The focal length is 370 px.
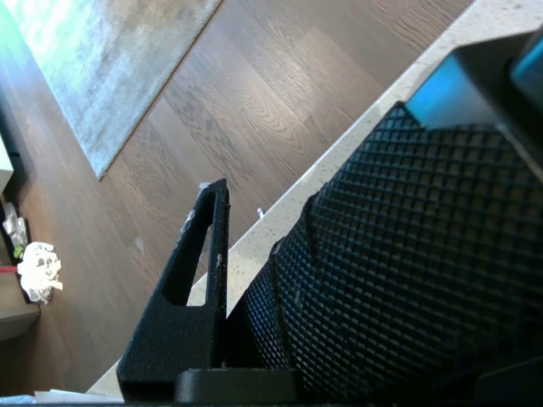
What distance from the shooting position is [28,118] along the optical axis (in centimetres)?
232.0

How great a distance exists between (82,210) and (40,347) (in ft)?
3.204

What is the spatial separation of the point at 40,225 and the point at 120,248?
816 mm

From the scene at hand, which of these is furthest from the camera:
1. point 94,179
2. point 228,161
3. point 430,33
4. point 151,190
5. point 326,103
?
point 94,179

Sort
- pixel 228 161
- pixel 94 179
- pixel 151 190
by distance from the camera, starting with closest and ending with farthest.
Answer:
pixel 228 161
pixel 151 190
pixel 94 179

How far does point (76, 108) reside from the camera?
203.9 cm

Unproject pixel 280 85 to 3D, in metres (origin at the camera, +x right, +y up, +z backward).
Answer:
(0.029, 0.444, -1.365)

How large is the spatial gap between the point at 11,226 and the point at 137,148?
1.291 metres

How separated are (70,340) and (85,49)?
1703mm

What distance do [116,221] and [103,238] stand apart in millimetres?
144

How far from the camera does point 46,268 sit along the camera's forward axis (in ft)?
6.848

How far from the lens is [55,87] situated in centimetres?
215.7

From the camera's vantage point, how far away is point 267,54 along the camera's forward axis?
1.395 meters

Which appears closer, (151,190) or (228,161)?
(228,161)

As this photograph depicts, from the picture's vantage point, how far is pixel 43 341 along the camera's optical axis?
84.12 inches

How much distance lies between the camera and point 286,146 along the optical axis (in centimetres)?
135.0

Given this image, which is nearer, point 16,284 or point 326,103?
point 326,103

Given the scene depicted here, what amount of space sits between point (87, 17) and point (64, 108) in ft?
1.794

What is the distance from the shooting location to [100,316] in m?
1.876

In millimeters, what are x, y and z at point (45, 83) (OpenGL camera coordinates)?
(-1474, 785, -2222)

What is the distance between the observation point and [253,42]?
143.0 centimetres

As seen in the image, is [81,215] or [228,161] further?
[81,215]

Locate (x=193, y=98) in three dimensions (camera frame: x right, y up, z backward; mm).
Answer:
(-352, 472, -1586)
